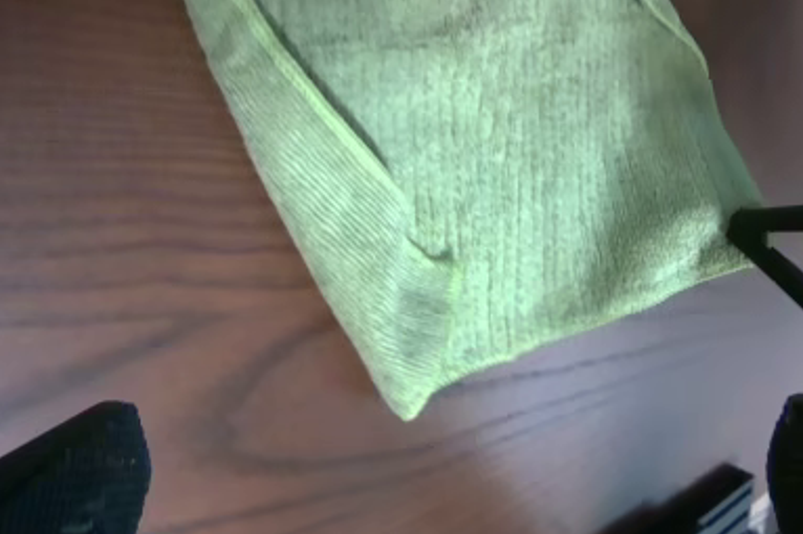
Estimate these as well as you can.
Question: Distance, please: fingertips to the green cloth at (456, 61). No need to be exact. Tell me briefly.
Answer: 8 in, roughly.

